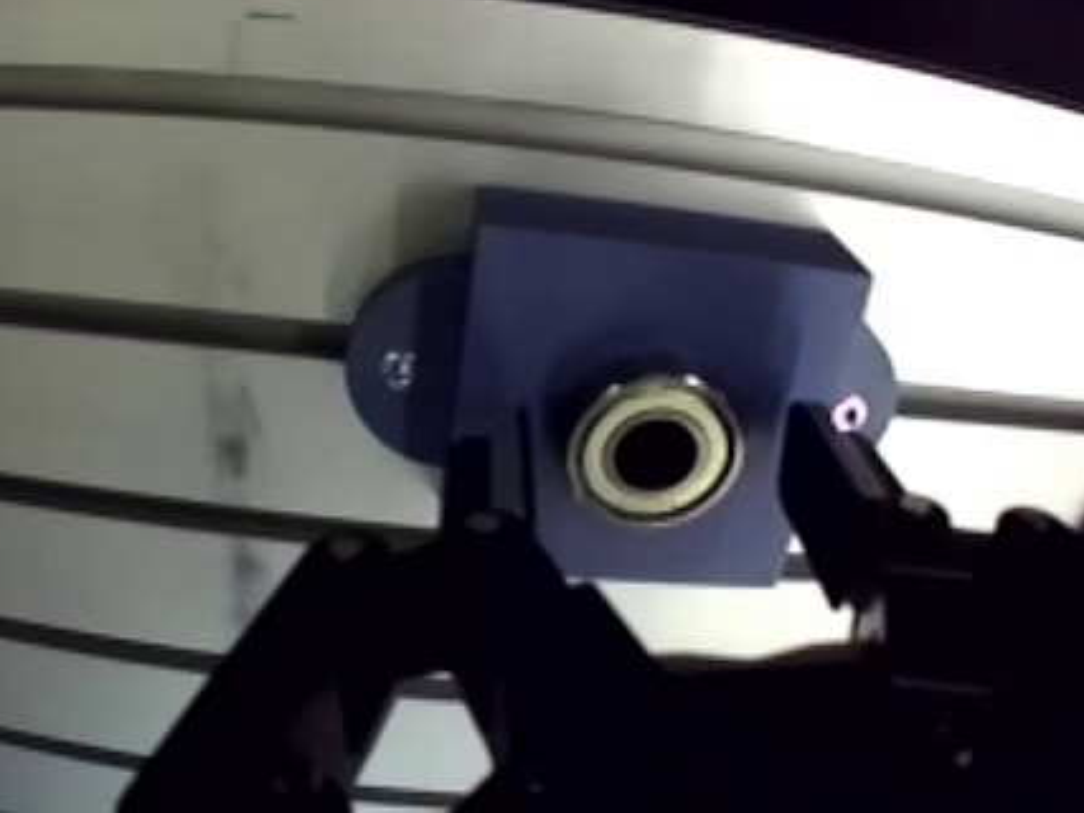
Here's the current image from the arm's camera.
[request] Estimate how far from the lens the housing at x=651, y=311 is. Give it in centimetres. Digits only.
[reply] 17.5
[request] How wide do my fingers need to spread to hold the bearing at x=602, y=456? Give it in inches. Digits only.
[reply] 1.2
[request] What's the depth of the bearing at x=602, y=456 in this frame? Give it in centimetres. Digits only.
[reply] 17.8
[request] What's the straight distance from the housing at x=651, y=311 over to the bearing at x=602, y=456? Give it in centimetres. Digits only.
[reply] 2.8
